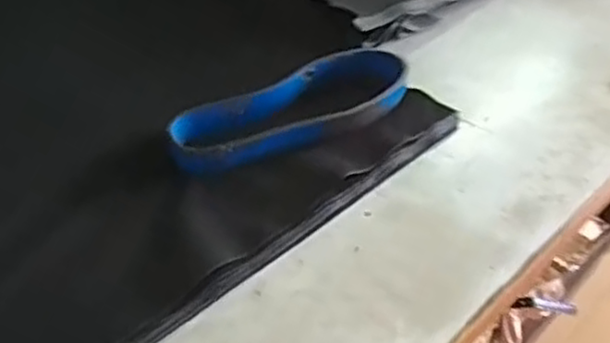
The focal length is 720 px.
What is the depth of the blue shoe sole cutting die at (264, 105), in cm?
86.6
